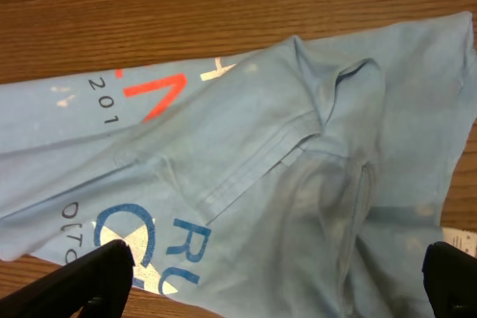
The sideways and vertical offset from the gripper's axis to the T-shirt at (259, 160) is 0.6 in left and 1.5 in down.
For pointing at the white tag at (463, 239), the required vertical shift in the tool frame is down.
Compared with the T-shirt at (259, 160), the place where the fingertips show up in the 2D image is lower.
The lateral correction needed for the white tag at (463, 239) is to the right.
